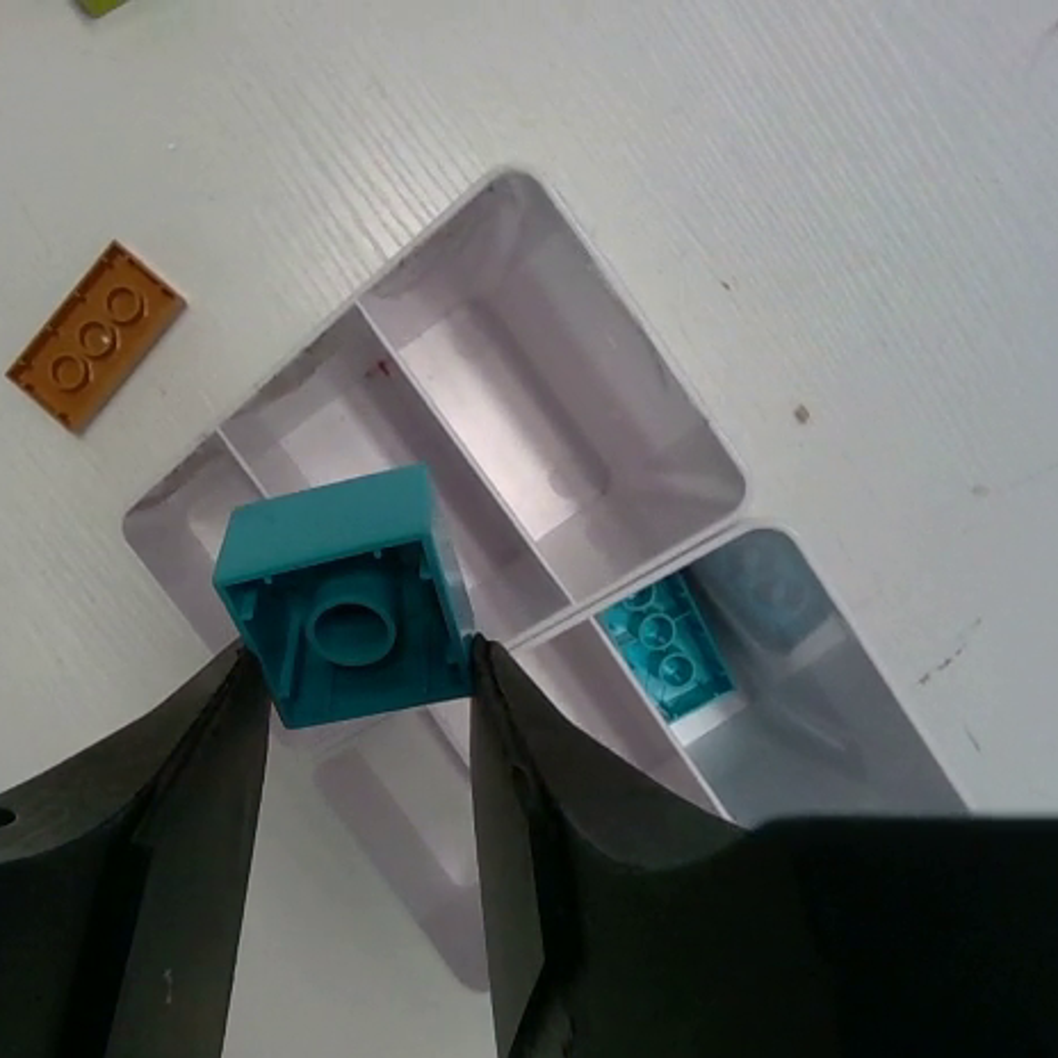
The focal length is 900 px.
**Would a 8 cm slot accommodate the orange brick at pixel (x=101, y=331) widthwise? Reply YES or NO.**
YES

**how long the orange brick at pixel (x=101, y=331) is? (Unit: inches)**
I'd guess 2.5 in.

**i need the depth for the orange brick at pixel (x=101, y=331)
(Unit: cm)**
Maybe 32.5 cm.

